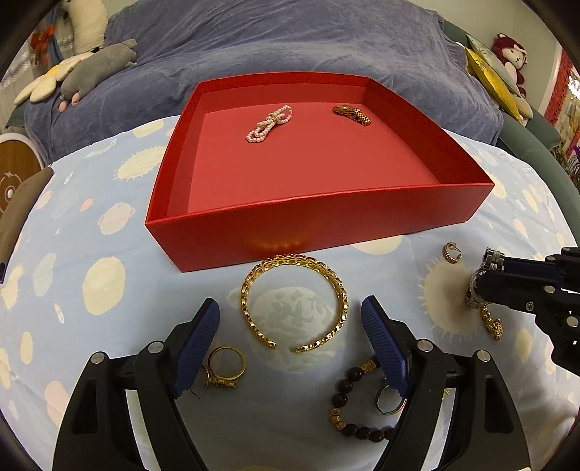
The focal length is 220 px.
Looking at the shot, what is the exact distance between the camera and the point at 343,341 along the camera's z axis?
111 mm

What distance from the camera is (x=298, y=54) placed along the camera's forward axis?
0.520 m

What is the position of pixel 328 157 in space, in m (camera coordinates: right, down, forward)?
(0.035, -0.080, 0.197)

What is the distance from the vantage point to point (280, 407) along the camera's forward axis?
3.55 inches

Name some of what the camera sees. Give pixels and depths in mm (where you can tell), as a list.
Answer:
- pearl bracelet (270, 123)
- dark bead bracelet (348, 399)
- gold chain (493, 322)
- blue blanket (290, 44)
- gold bangle (247, 301)
- red box (326, 221): 116 mm

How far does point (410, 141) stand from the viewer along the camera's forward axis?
0.214 metres

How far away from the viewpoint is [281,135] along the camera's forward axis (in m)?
0.215

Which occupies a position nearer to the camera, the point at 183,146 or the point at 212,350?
the point at 212,350

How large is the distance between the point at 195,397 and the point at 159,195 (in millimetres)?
109

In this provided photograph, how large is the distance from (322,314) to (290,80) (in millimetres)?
281

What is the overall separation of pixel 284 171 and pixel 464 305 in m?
0.179

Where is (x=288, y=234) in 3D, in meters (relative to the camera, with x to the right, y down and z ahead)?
(-0.002, -0.005, 0.118)

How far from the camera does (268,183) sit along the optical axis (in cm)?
17.3

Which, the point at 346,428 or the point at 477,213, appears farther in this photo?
the point at 477,213

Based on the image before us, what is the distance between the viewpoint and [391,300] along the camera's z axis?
0.411 ft

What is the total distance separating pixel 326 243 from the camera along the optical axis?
5.35 inches

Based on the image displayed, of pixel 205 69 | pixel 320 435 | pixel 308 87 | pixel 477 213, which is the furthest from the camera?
pixel 205 69

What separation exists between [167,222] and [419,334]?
0.492 feet
